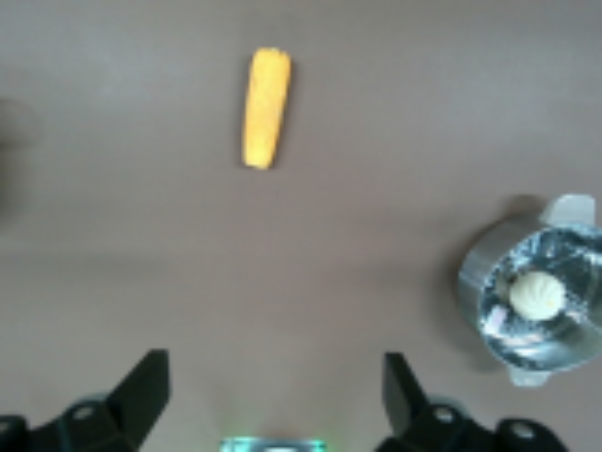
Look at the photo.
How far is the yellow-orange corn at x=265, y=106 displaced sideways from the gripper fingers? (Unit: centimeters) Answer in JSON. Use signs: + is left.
{"left_cm": 3.7}

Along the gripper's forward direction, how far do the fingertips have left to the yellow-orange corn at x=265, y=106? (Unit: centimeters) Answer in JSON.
{"answer_cm": 33.8}

